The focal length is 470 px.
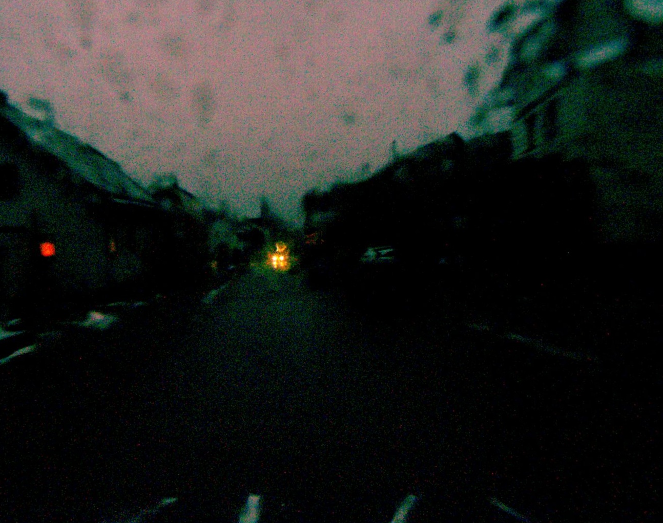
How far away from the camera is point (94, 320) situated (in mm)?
11002

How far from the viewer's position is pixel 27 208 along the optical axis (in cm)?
1630

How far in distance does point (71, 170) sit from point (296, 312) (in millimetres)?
10374

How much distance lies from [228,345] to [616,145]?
1099 centimetres

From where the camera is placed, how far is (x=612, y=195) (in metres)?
13.1

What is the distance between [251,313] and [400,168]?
129 ft

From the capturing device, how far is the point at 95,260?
16879 millimetres

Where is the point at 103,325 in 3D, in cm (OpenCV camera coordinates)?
(-582, 162, 1090)

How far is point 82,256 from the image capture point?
16780mm

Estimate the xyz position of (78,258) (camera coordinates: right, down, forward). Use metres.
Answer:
(-9.98, -0.10, 16.77)

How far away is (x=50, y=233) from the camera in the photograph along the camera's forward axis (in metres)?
16.5

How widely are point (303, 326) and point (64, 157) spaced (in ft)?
43.9

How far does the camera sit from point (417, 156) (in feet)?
158

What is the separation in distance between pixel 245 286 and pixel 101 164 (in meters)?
10.9

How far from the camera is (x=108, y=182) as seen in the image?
2017 centimetres

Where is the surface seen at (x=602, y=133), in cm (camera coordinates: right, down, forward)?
(662, -325, 1319)

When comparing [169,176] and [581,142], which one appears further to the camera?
[169,176]

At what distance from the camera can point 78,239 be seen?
16713mm

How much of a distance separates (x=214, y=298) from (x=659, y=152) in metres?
14.6
